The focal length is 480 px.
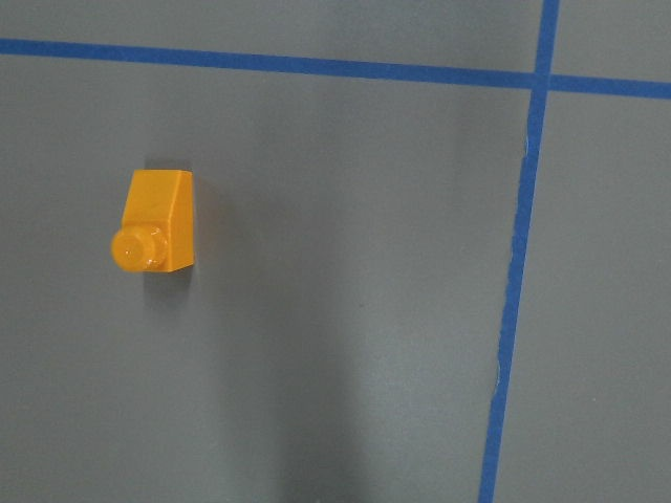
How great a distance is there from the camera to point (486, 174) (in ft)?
1.022

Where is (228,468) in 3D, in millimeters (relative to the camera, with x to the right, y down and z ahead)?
(-78, 157, 347)

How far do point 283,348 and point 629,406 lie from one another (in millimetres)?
234

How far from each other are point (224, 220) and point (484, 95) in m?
0.187

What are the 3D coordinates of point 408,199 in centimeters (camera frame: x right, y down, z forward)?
(4.7, -3.3, 31.7)

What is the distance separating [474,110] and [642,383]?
211mm

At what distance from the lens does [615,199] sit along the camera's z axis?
308 mm

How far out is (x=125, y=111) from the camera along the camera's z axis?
0.324 meters

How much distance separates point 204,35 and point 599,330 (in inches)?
12.66

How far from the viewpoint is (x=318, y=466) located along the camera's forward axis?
342mm

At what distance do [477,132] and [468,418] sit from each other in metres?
0.191

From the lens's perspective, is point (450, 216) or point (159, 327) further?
point (159, 327)

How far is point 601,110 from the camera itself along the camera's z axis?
302mm

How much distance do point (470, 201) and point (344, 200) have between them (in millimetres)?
82

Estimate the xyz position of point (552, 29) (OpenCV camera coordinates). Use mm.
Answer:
(133, -136, 299)

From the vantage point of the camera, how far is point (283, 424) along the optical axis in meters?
0.340

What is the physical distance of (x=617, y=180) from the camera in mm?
306

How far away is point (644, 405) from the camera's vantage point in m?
0.320

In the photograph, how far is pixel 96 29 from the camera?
319mm

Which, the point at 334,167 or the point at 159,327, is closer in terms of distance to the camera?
the point at 334,167
